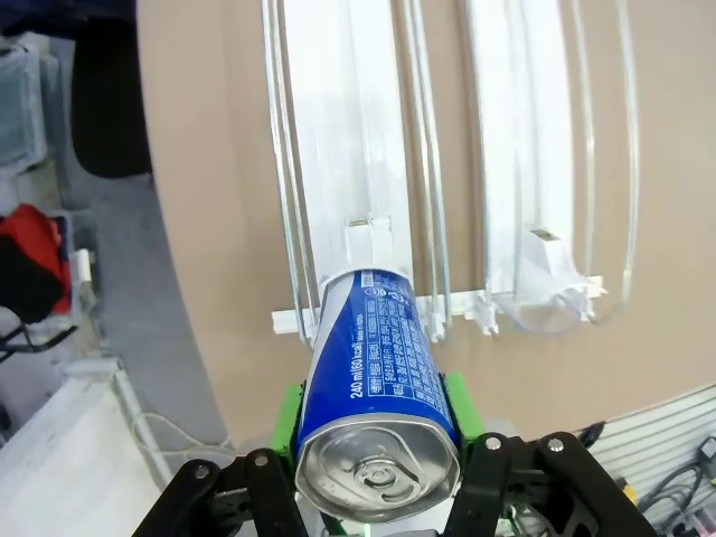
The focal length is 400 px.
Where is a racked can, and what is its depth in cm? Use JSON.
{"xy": [376, 450], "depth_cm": 10.7}
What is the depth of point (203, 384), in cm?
134.3
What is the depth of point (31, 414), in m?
1.42
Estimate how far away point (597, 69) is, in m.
0.22
